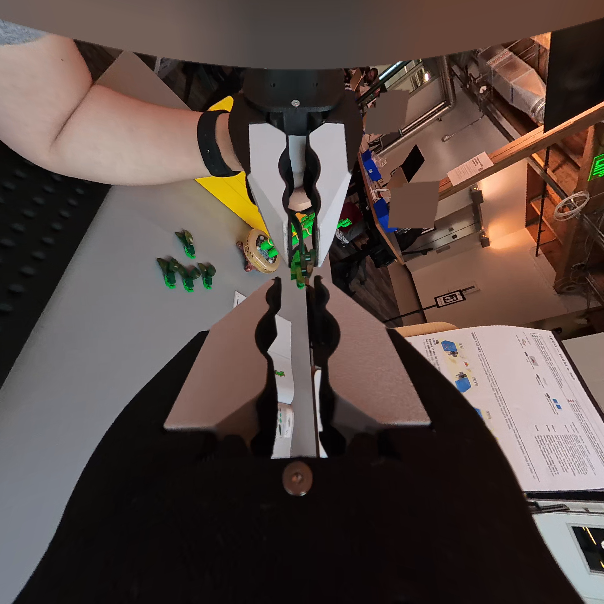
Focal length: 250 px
- Tell me how far into the scene the surface at [505, 92] sits, measured from the camera. (Unit: centimeters) Answer in JSON.
- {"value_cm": 375.7}
- When you look at this picture and think about how far things are from the camera, which would you say is nearer, the surface at [113, 87] or the surface at [212, 448]? Answer in JSON.
- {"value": "surface at [212, 448]"}
- Depth of the surface at [33, 226] from the viewer in centimeters? Answer in JSON.
- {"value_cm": 27.3}
